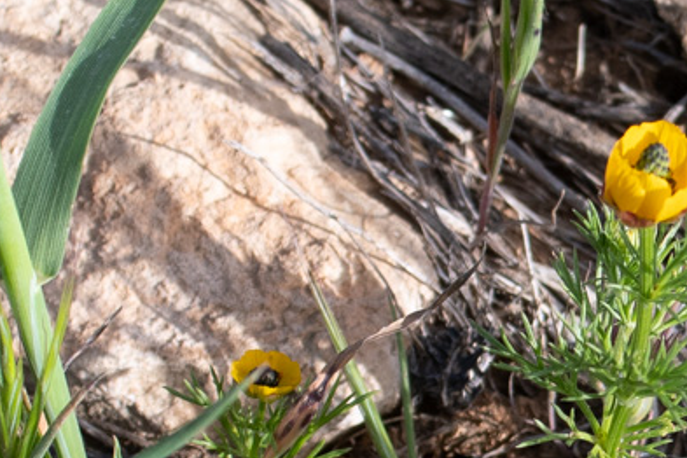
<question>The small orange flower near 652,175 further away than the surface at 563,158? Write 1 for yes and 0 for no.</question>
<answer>0</answer>
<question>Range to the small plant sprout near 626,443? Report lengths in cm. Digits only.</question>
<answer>38</answer>
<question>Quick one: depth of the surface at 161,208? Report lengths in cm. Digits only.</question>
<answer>45</answer>
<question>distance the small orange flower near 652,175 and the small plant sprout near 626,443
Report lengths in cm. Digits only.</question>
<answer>6</answer>
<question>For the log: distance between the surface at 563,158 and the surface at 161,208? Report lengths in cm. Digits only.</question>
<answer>9</answer>
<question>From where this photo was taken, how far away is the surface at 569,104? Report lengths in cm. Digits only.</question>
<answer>49</answer>
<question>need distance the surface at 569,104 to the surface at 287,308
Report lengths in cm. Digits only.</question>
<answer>9</answer>
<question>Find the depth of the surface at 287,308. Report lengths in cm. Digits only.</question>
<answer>44</answer>
